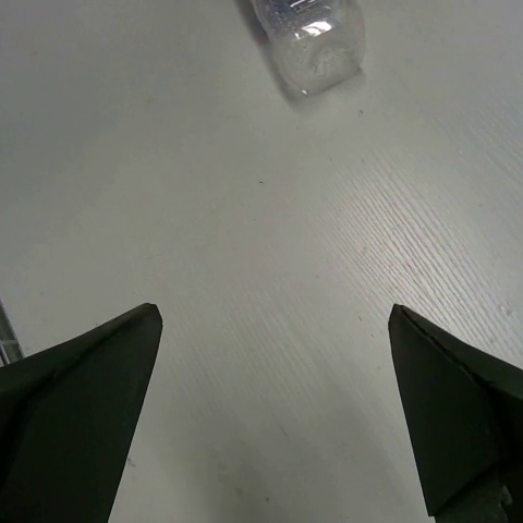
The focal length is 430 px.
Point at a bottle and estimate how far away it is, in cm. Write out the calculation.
Position in the image: (315, 35)
Opposite edges: (270, 47), (364, 47)
Span in pixels = 364 - 270 = 94 px
True span ~ 7.4 cm
Distance from the camera = focal length * true span / span in pixels = 430 * 7.4 / 94 = 33.9 cm
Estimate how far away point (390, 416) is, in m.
0.293
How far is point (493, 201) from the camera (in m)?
0.311
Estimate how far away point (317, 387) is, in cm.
30.6
